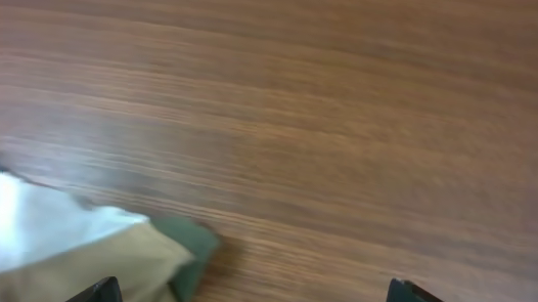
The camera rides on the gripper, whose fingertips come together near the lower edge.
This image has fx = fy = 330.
[INFO] gripper advance to level with the tan cloth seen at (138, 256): 9 centimeters
[INFO] lateral gap from the gripper to the tan cloth: left 8 centimeters
